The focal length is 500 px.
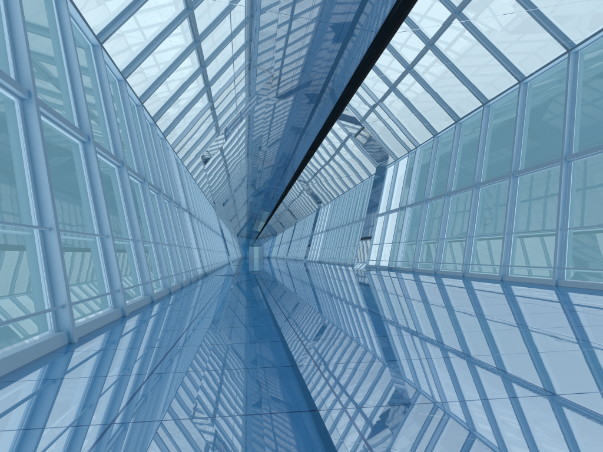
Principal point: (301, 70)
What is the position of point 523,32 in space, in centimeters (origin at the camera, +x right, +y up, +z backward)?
(376, 65, -843)

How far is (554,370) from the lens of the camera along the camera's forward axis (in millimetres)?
2801

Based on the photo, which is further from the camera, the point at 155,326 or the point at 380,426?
the point at 155,326

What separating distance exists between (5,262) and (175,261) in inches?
677

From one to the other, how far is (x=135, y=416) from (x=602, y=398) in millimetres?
2104

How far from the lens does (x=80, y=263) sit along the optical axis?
20.1m

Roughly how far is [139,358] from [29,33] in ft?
115

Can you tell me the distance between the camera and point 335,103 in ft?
35.5

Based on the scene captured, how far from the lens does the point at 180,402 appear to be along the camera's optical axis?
7.88ft

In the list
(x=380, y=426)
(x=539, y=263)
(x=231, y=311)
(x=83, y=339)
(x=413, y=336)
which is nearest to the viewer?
(x=380, y=426)

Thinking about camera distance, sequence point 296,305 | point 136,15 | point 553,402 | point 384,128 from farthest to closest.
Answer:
point 384,128, point 136,15, point 296,305, point 553,402

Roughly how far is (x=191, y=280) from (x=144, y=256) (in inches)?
239

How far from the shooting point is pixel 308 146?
14549 millimetres

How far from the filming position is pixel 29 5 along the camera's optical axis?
3506 cm

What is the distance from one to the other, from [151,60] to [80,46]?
951 inches

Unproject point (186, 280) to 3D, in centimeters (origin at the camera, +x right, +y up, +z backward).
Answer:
(-297, -544, -1293)

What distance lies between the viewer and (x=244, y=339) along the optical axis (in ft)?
13.6

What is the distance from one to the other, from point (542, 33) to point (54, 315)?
8.24 metres

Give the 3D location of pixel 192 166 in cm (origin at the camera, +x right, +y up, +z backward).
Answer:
(-415, -368, -1905)

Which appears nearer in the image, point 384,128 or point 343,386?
point 343,386

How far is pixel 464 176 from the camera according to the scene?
3465 cm

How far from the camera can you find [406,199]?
37237mm

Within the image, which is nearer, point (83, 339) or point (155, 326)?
point (83, 339)
